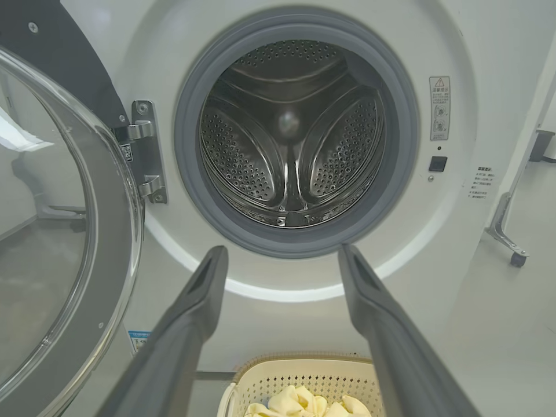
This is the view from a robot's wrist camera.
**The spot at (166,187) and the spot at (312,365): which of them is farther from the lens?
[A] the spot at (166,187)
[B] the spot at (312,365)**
[B]

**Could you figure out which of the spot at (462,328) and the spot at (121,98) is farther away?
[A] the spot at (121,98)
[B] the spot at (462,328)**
[B]

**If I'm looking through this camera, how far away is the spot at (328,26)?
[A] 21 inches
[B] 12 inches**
[B]

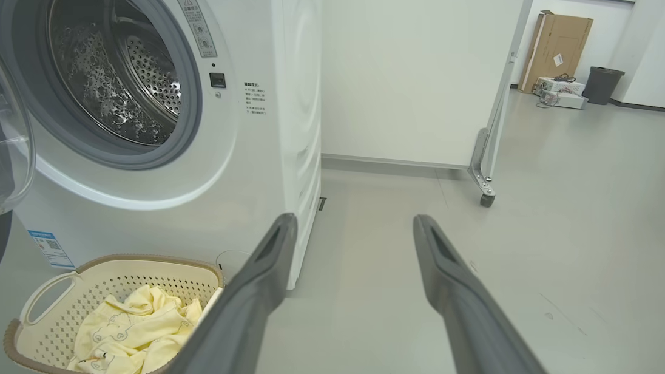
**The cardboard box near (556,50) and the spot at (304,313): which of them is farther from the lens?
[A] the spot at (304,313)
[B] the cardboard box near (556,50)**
[B]

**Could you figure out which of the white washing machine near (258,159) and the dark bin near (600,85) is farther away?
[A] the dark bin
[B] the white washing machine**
[A]

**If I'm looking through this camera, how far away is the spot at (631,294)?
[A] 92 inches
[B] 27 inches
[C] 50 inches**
[B]

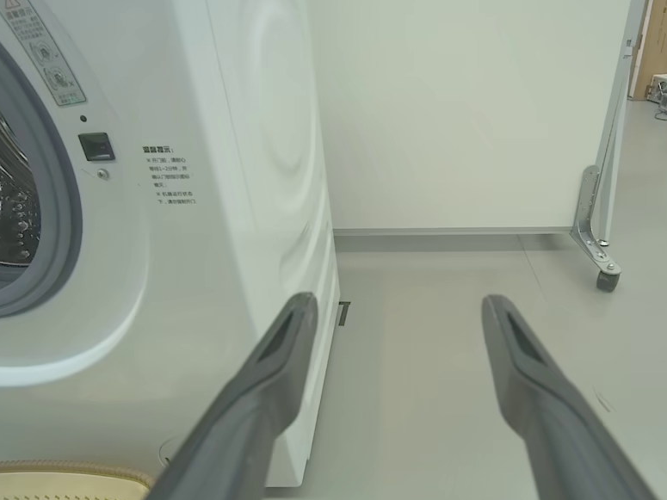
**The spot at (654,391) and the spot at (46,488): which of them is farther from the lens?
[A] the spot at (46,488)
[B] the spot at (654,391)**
[B]

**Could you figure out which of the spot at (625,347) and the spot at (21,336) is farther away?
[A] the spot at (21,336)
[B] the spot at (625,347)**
[B]

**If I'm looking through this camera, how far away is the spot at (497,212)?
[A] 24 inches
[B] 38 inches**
[B]

